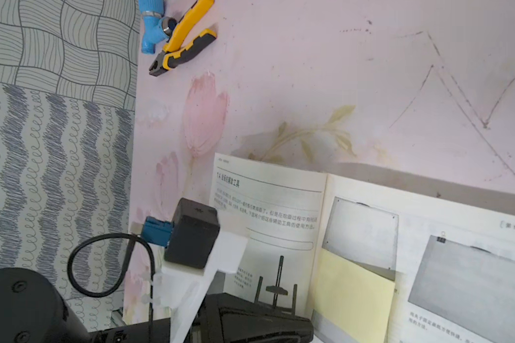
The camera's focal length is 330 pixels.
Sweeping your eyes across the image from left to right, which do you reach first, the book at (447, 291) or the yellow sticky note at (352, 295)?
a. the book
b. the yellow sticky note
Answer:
b
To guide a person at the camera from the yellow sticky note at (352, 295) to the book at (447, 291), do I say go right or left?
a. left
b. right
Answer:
b
